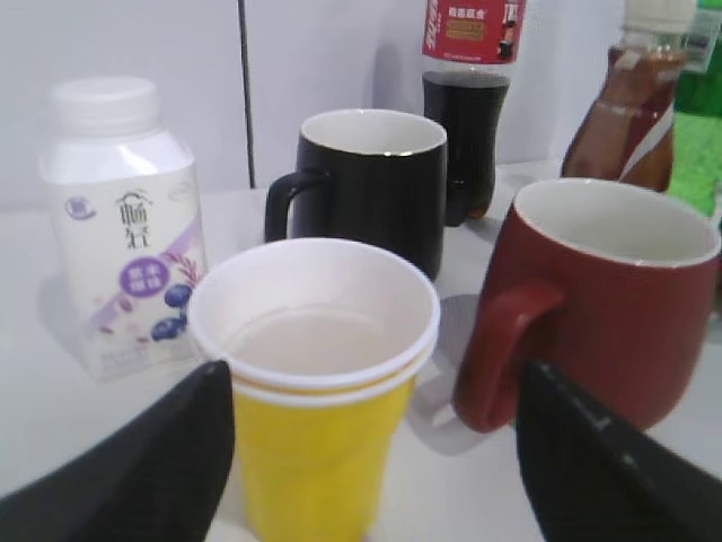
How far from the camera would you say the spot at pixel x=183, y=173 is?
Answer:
~225 mm.
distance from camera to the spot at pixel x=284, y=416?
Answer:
~139 mm.
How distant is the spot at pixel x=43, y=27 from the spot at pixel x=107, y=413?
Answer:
~254 mm.
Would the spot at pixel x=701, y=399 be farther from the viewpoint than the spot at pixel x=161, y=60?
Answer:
No.
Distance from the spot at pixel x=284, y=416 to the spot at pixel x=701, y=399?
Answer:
~201 mm.
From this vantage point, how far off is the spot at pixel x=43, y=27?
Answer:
~345 mm.
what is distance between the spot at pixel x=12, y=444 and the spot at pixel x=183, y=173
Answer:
~120 mm.
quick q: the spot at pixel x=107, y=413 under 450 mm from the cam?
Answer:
Yes.
